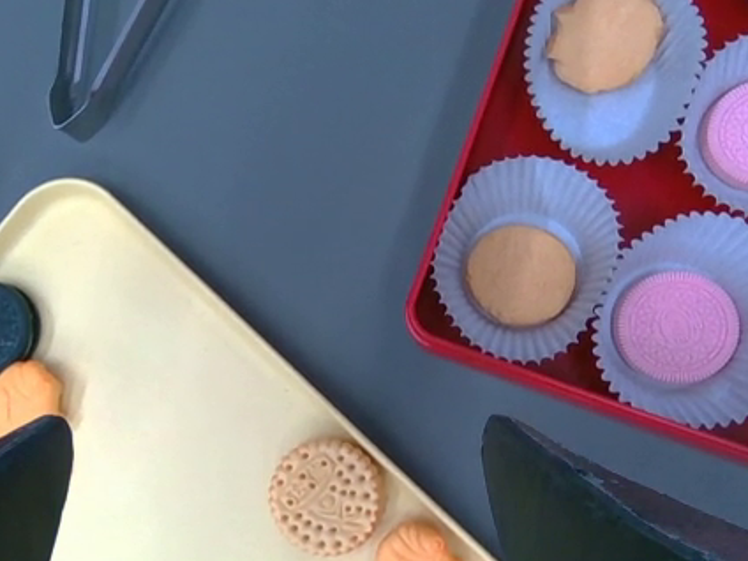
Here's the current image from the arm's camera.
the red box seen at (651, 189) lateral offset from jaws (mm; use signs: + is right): +153
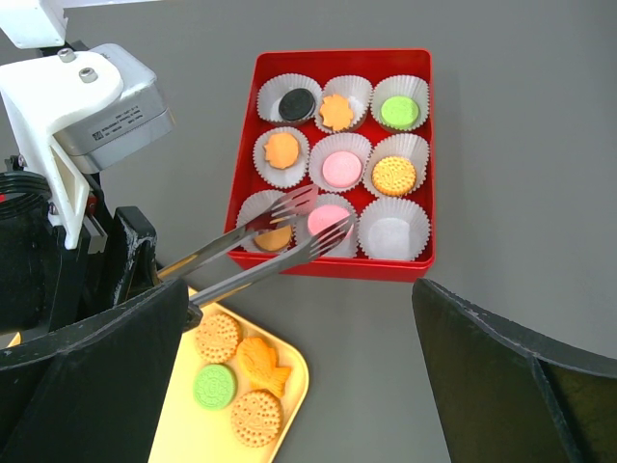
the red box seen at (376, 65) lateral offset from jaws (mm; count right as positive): +85
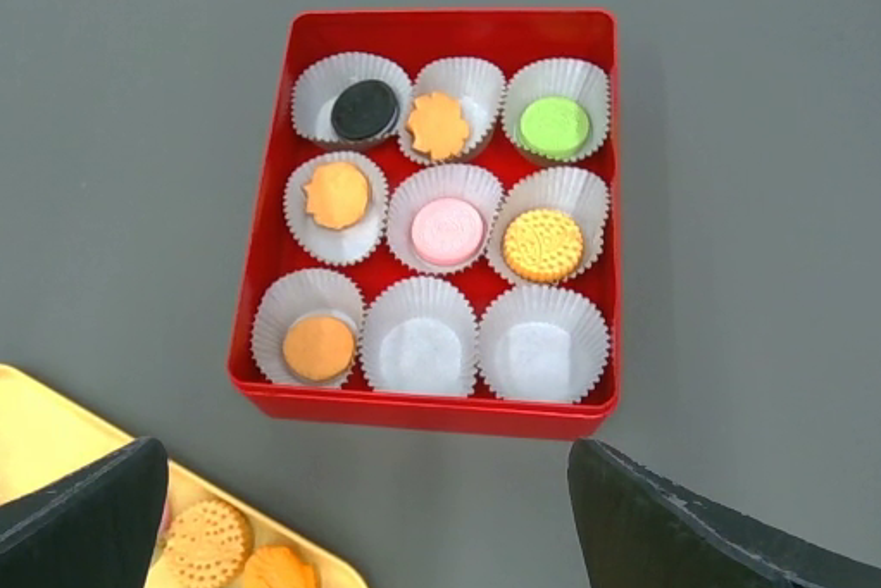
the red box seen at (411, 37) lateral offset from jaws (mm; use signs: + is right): +23
